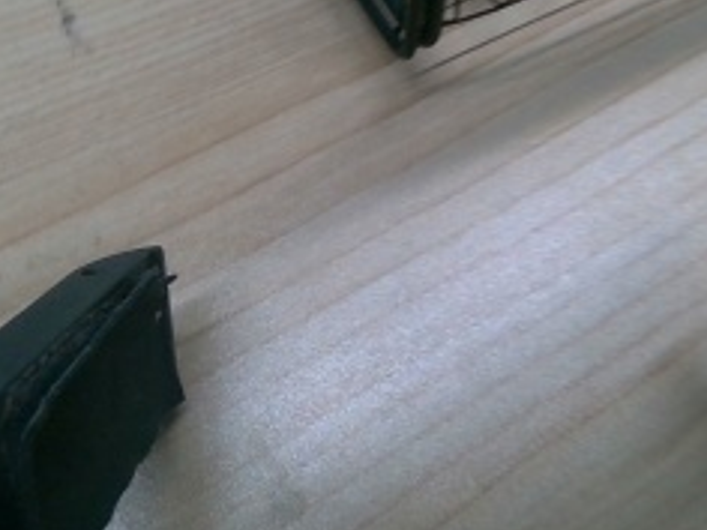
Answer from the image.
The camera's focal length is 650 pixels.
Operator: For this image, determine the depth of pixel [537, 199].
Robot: 4.6 in
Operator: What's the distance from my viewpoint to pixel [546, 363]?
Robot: 4.2 in
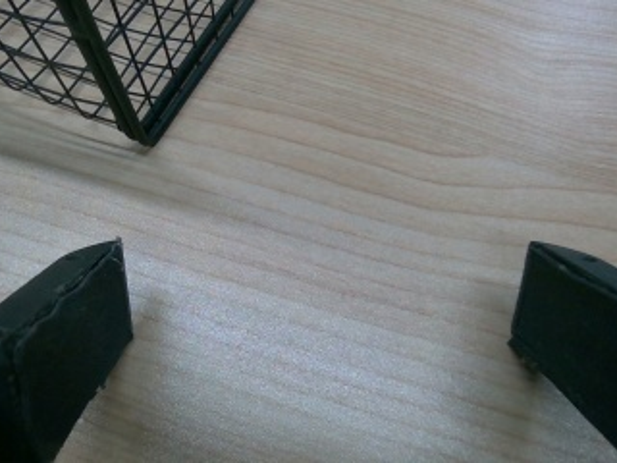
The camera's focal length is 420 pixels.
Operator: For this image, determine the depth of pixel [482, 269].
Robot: 4.1 in
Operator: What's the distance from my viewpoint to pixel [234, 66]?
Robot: 5.3 in
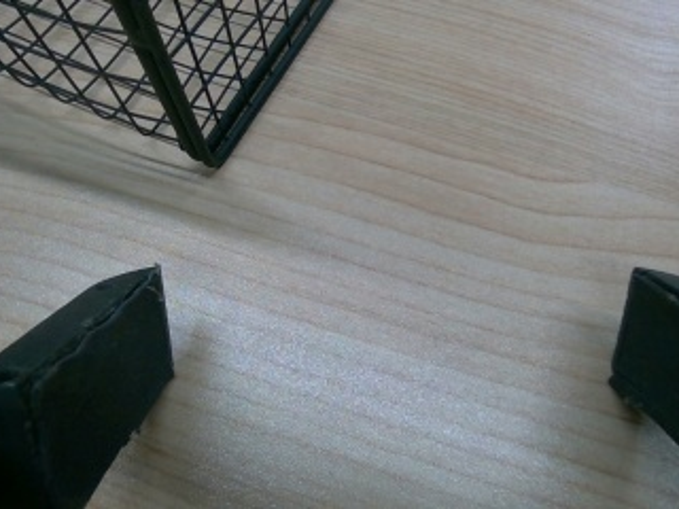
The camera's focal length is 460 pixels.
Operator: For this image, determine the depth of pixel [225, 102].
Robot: 5.0 in
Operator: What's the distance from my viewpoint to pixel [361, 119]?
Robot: 4.9 in
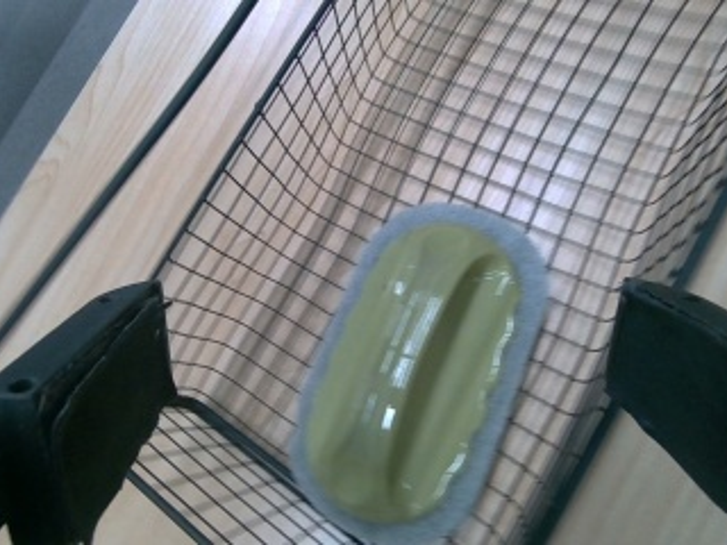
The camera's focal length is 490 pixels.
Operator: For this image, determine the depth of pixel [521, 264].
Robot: 7.8 in
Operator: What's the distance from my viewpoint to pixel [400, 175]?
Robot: 9.6 in
